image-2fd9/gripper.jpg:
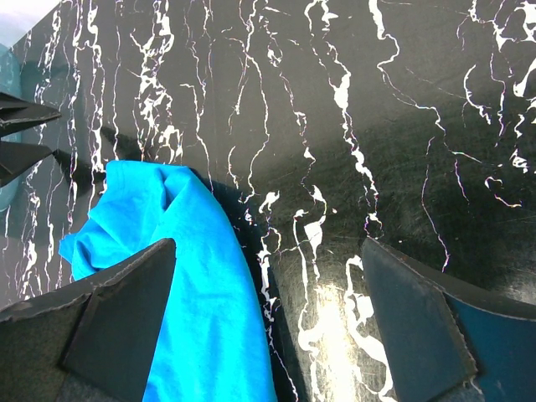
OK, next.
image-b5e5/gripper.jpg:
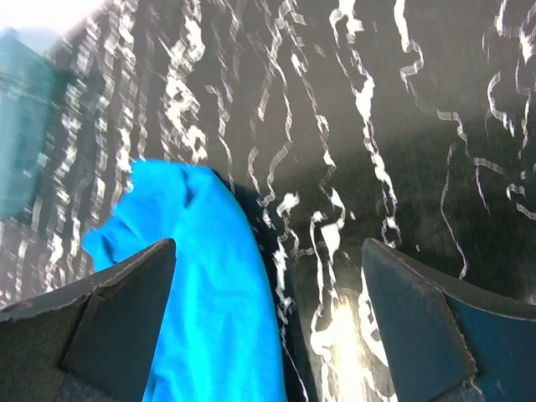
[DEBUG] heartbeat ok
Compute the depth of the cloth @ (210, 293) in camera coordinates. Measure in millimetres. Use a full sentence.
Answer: In this image, the depth of the cloth @ (210, 293) is roughly 256 millimetres.
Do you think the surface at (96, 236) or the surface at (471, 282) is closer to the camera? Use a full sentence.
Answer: Out of the surface at (96, 236) and the surface at (471, 282), closest to the camera is the surface at (471, 282).
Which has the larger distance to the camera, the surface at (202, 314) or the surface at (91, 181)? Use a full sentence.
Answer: Comparing the surface at (202, 314) with the surface at (91, 181), the object at greater depth is the surface at (91, 181).
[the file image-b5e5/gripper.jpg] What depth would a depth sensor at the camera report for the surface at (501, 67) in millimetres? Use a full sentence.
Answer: The depth at the surface at (501, 67) is 205 millimetres.
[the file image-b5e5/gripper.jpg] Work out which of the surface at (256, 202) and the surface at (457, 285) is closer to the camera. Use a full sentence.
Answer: For the surface at (256, 202) versus the surface at (457, 285), closer to the camera is the surface at (457, 285).
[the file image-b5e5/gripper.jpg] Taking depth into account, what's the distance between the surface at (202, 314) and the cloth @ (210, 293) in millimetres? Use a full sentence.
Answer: The cloth @ (210, 293) lies at a distance from the surface at (202, 314) of about 17 millimetres.
